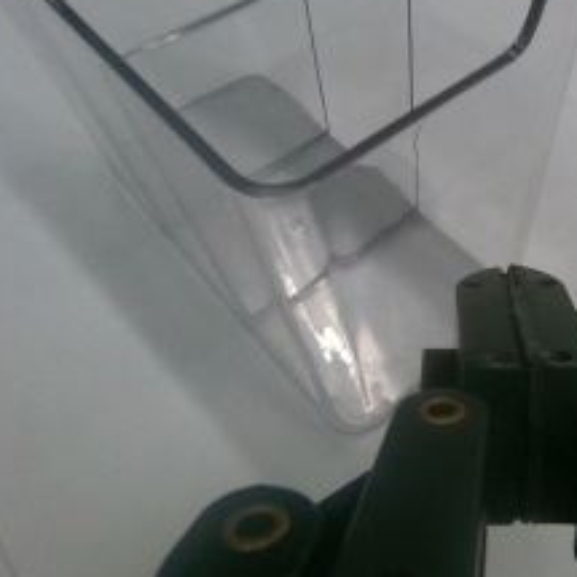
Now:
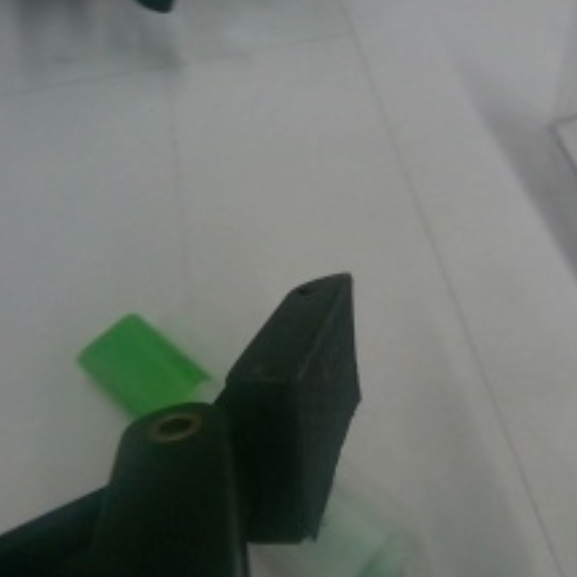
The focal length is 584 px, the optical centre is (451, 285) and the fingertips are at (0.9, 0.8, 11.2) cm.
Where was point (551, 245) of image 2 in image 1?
[124, 335]
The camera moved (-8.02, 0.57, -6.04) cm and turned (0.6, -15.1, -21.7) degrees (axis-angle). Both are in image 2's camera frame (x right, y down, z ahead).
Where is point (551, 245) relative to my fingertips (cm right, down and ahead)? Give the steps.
Match in image 1: (124, 335)
Lens distortion: small
Corrected for the turn = (124, 335) rotated by (-0.6, 15.1, 21.7) degrees = (304, 251)
Shift in x = 304 - 551 = -247 px
Pixels from centre = 304 - 451 = -147 px
Depth = (focal length * move right - pixels from centre * move ahead) / shift = (584 * (-8.02) - (-147) * (-6.04)) / (-247) = (-4683.68 - 887.88) / (-247) = -5571.56 / (-247) = 22.6 cm
Right of the camera = (x - centre x) * depth / focal length = (551 - 451) * 22.6 / 584 = 3.9 cm
Down from the camera = (y - centre y) * depth / focal length = (245 - 285) * 22.6 / 584 = -1.5 cm
Offset = (right, down, depth) - fingertips = (3.9, -1.5, 22.6) - (0.9, 0.8, 11.2) = (3.0, -2.3, 11.4) cm
Would the fingertips close on that exact spot? no
